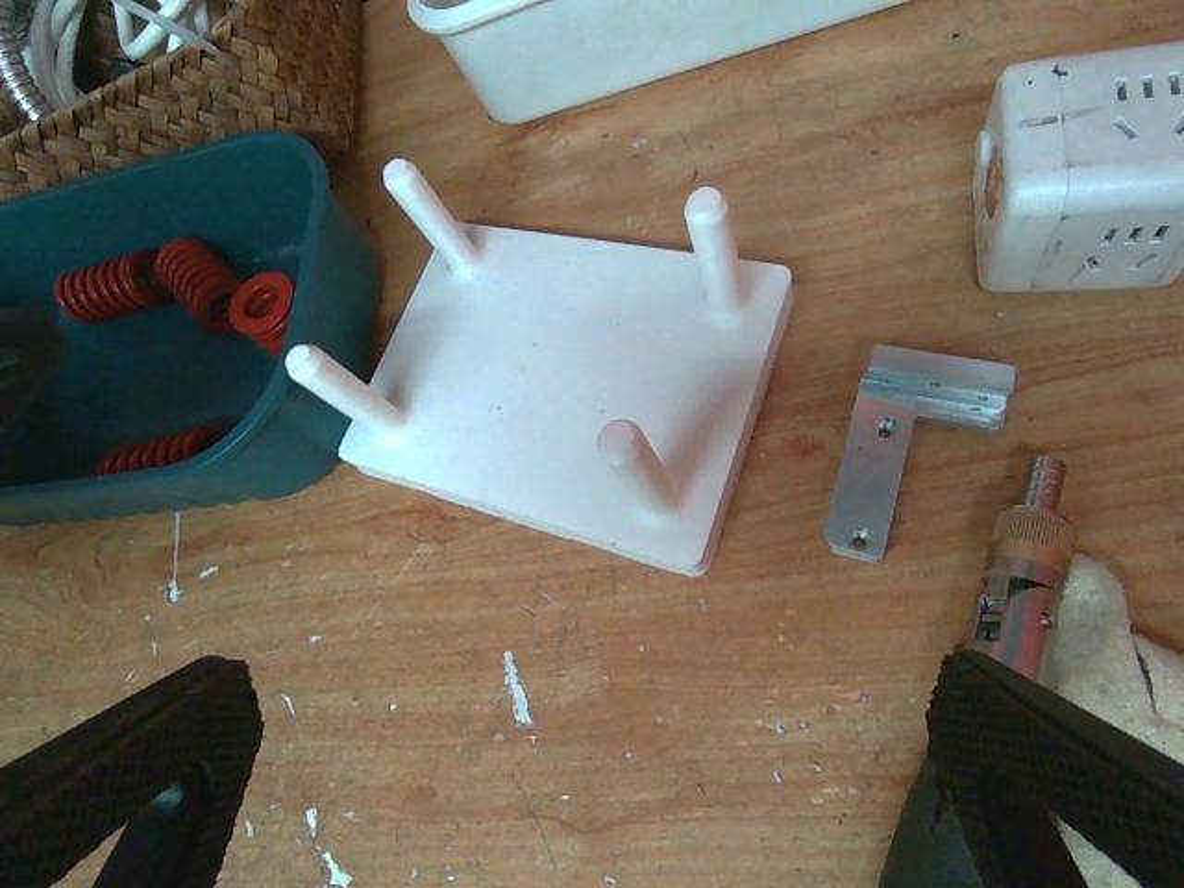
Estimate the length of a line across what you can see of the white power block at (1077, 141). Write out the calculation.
True span ≈ 7.1 cm
Endpoints: (1077, 56), (1077, 289)
Apparent span = 289 - 56 = 233 px
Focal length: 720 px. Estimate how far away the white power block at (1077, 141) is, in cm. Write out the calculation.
Distance = focal length · true span / apparent span = 720 · 7.1 / 233 = 21.9 cm
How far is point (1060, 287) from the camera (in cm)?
24.2
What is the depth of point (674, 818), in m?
0.23
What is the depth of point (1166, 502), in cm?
21.7
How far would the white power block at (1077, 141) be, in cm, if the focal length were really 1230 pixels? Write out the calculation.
Distance = focal length · true span / apparent span = 1230 · 7.1 / 233 = 37.5 cm
